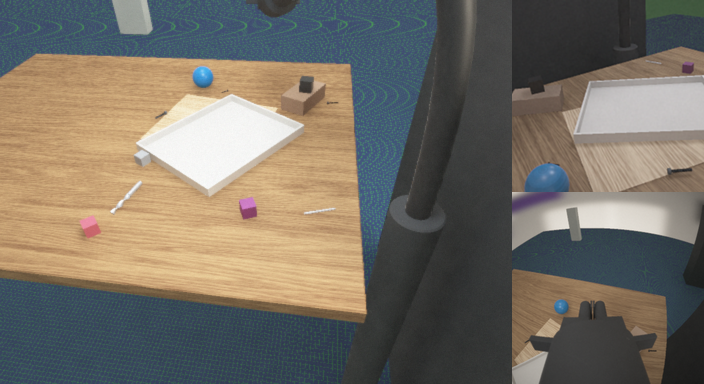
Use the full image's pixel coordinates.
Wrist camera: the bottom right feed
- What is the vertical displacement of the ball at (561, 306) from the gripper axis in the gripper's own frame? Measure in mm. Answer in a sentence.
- The gripper's vertical error to the ball at (561, 306), expressed in its own frame, is 134 mm down.
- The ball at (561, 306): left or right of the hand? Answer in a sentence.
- To reach the ball at (561, 306), the hand has to go left.
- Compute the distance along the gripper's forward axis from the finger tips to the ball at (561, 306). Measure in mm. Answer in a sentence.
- Projected onto the approach axis, the distance from the fingertips to the ball at (561, 306) comes to 216 mm.
